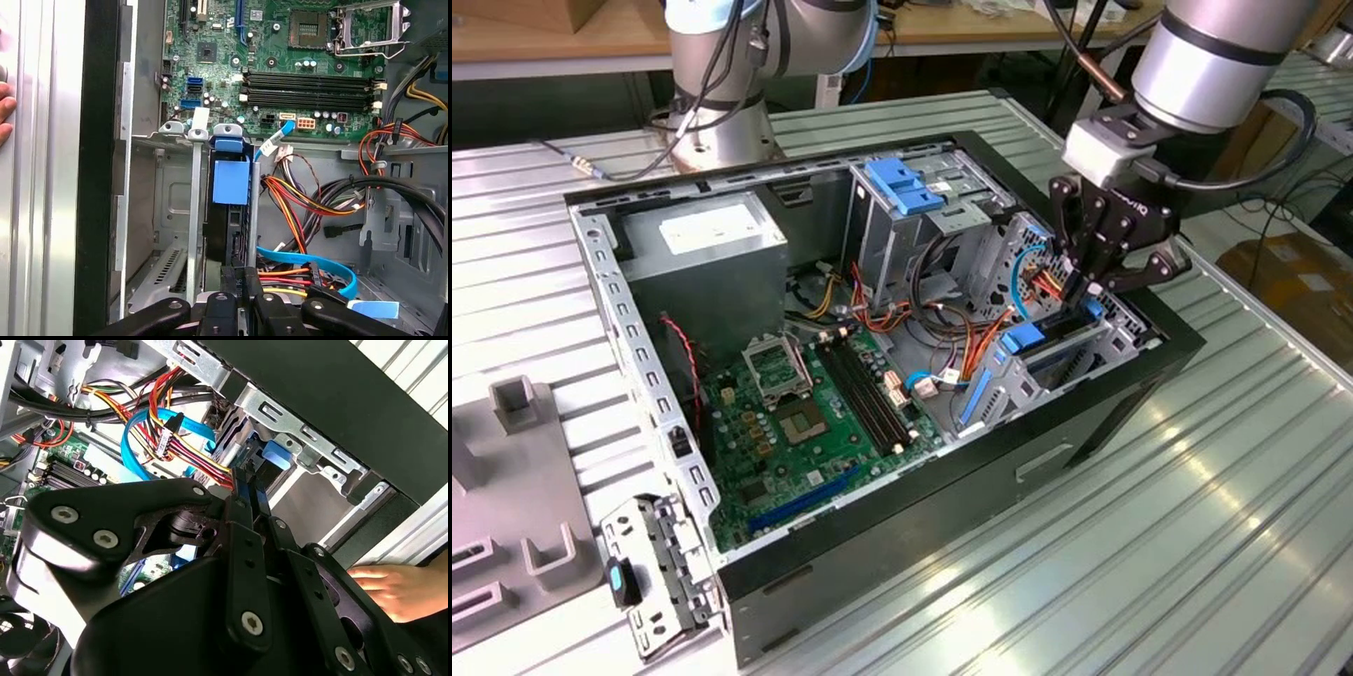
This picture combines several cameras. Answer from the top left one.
The camera is separated from the point at [40, 286] by 13.1 inches.
The camera is separated from the point at [20, 192] by 13.0 inches.
The camera is separated from the disk at pixel [229, 183] by 6.6 inches.
The camera is separated from the point at [385, 46] by 11.2 inches.
